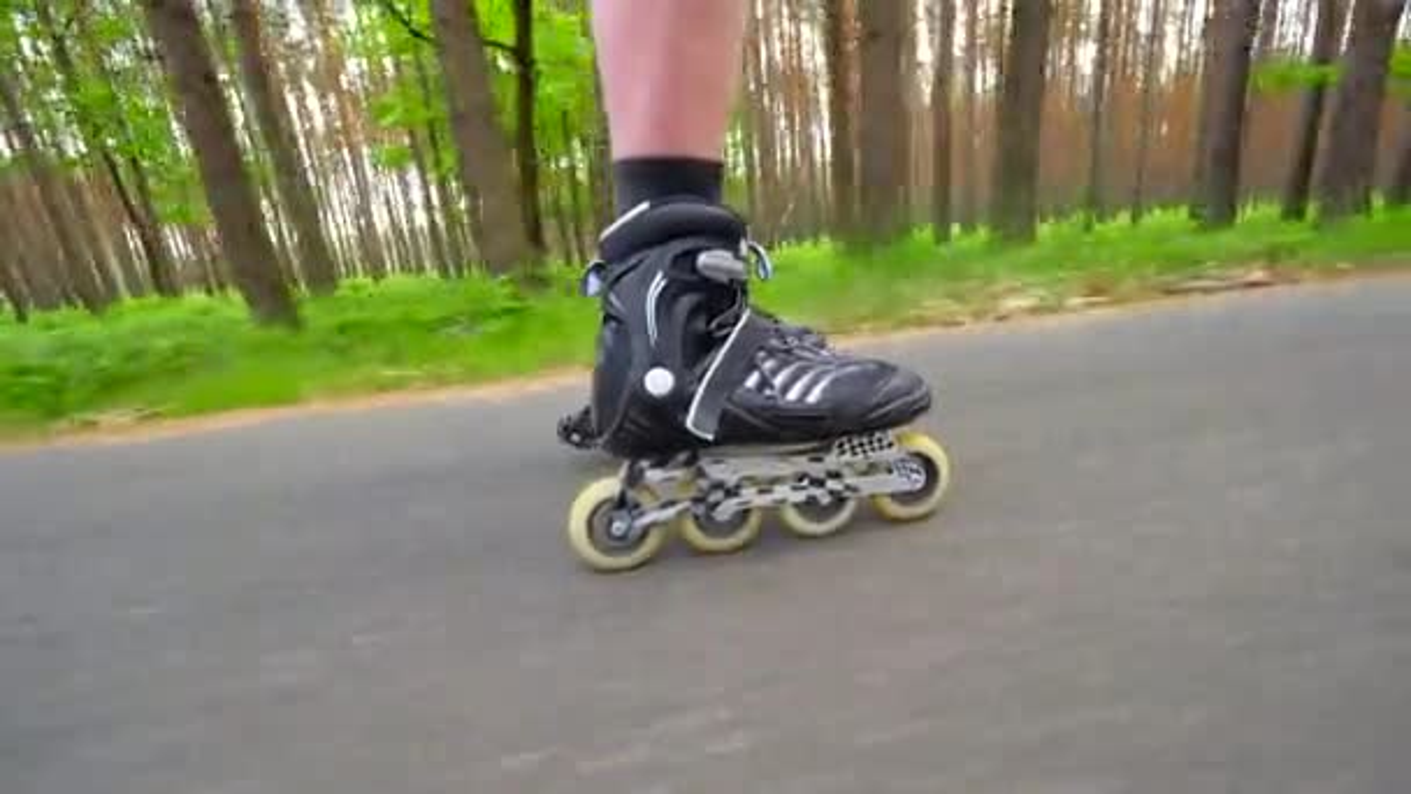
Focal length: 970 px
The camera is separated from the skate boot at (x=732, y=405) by 790 millimetres.
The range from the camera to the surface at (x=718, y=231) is 811 millimetres.
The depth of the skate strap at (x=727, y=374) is 795 millimetres.
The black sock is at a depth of 795 millimetres.
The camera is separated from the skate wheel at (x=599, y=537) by 793 millimetres.
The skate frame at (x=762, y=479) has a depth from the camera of 805 millimetres.
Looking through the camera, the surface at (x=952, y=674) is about 603 millimetres away.
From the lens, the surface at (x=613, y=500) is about 793 millimetres away.
